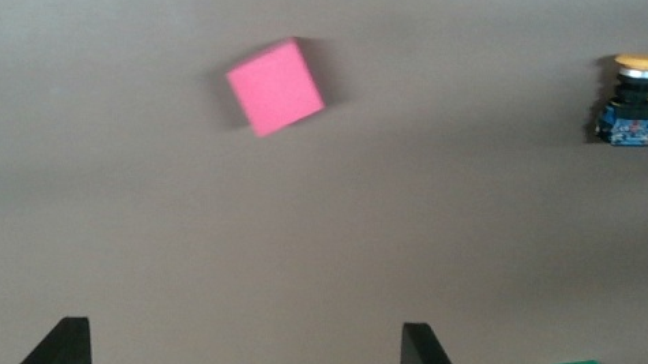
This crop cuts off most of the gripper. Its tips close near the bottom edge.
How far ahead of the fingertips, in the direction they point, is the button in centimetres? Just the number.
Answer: 30.1
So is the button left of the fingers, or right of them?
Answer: right
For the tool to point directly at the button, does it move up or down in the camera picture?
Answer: up
